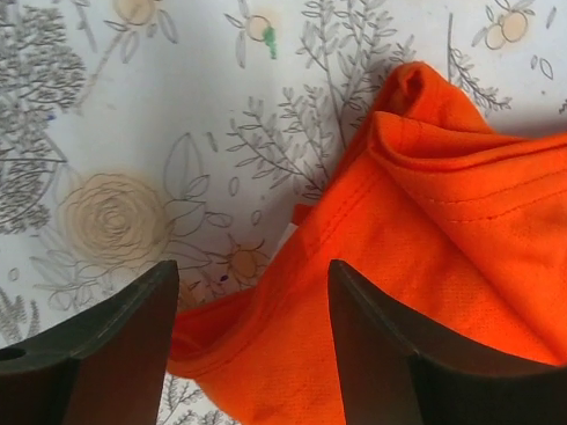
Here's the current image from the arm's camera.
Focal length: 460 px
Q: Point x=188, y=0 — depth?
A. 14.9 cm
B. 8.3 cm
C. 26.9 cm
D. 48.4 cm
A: A. 14.9 cm
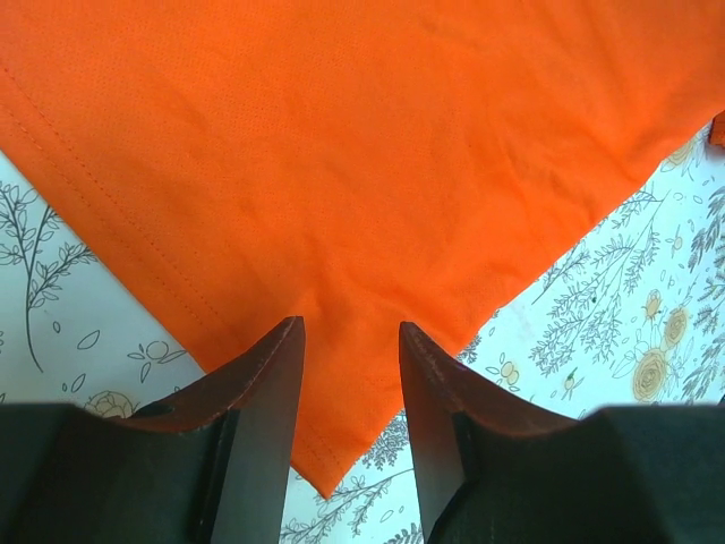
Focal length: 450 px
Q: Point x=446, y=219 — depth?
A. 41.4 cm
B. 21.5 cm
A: B. 21.5 cm
